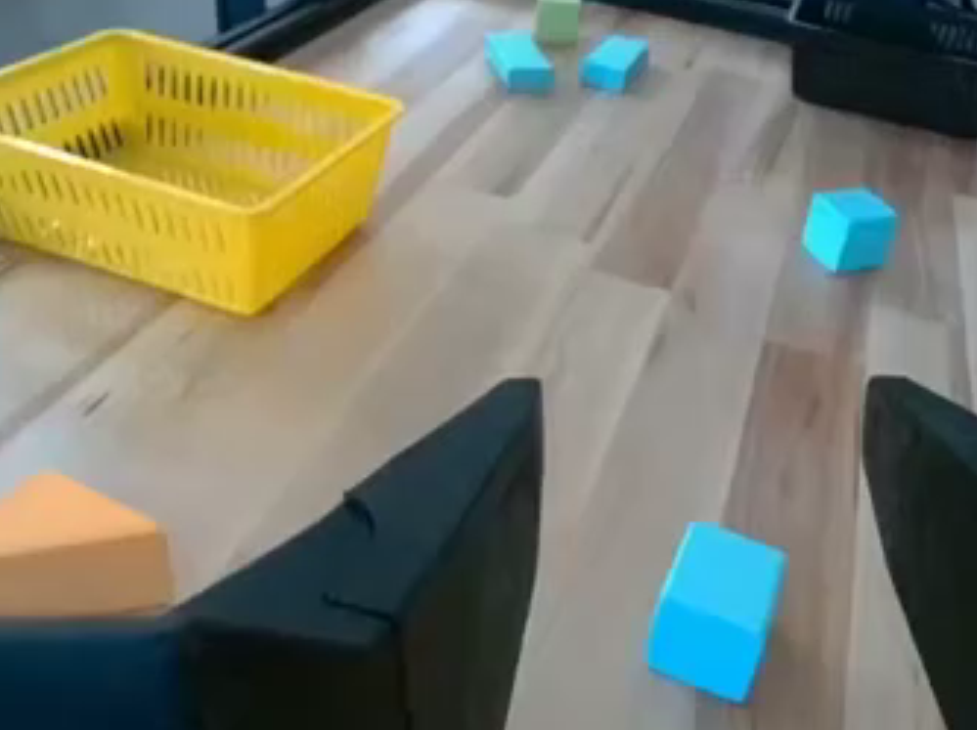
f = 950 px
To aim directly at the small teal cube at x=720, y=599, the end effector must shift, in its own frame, down.
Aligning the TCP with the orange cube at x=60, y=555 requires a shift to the left.
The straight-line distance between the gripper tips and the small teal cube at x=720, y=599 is 6.3 inches.
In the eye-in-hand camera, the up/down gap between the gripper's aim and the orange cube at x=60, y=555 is 3.9 inches down.
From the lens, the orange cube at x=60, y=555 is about 9.5 inches away.
